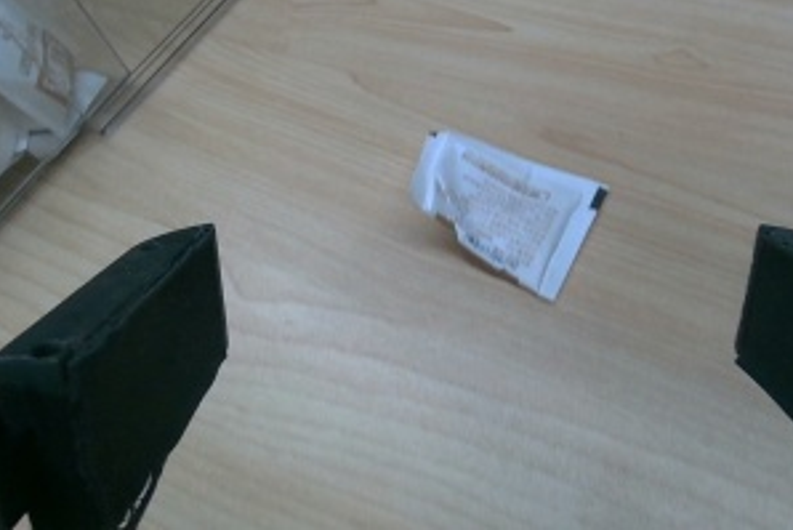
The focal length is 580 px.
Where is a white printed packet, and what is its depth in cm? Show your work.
Location: (520, 206)
Opposite edges: (418, 163), (579, 244)
Apparent span = √((579 − 418)² + (244 − 163)²) = 180 px
True span ≈ 6.2 cm
Depth = focal length × true span / apparent span = 580 × 6.2 / 180 = 20.0 cm
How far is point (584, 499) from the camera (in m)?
0.16
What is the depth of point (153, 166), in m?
0.25
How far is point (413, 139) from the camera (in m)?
0.23
